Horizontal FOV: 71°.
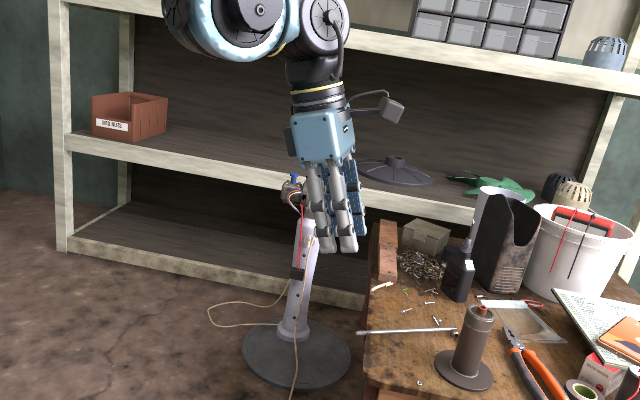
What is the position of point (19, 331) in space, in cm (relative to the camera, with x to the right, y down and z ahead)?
(-76.9, 33.6, 114.4)

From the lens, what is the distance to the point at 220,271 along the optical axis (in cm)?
148.8

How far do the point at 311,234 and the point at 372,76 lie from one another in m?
0.78

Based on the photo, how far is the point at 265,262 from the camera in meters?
1.58

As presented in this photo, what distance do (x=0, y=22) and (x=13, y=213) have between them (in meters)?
0.76

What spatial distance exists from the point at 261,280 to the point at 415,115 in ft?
2.70

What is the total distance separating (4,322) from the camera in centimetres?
116.7

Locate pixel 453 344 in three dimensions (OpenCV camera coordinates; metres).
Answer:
(0.243, 0.263, 0.813)

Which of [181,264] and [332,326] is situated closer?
[332,326]

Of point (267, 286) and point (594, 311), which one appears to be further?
point (267, 286)

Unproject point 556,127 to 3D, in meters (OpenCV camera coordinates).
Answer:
(0.858, -0.263, 1.623)

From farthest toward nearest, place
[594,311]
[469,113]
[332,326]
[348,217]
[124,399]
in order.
[469,113]
[332,326]
[124,399]
[594,311]
[348,217]

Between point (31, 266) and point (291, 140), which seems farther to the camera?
point (31, 266)

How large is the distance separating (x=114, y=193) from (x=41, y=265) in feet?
1.80

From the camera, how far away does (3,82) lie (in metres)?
1.85

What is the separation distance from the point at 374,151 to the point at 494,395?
1144 millimetres

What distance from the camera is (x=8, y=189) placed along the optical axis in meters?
1.98

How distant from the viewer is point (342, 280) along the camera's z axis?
60.66 inches

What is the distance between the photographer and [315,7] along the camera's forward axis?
463mm

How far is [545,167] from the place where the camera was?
1670 mm

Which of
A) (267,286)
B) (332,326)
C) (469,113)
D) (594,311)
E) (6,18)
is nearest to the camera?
(594,311)

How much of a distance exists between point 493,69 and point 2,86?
1.90 m

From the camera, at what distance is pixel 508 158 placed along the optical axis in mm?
1677
